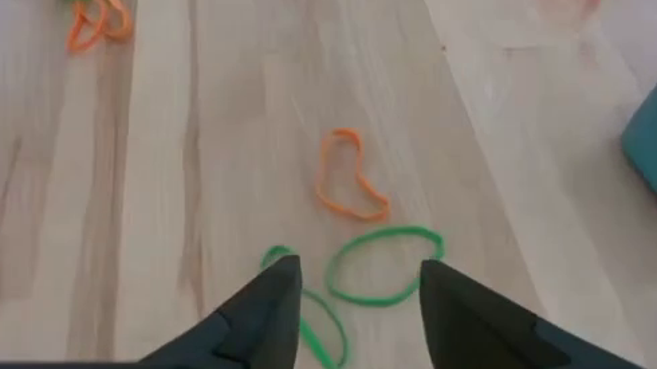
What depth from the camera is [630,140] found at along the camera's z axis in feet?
0.938

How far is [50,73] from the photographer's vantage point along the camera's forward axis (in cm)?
31.2

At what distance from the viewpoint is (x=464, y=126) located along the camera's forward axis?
0.303 metres

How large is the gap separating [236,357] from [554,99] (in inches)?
12.81

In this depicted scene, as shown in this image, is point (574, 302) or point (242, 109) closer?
point (574, 302)

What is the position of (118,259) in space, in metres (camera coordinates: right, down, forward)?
(-0.120, 0.043, 0.246)

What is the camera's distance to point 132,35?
0.333 meters

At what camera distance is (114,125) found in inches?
11.48

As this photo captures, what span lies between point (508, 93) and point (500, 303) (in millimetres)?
275

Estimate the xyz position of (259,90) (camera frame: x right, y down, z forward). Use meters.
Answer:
(-0.049, -0.067, 0.311)

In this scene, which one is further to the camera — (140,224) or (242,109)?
(242,109)

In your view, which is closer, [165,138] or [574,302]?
[574,302]

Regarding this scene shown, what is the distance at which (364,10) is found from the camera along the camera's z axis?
358 mm

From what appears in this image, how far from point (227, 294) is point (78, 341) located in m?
0.080

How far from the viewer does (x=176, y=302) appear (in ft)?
0.771

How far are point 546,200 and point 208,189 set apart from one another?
0.214m

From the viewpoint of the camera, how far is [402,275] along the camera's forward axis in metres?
0.248

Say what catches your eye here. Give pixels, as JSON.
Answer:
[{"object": "green rubber band", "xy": [382, 265]}]
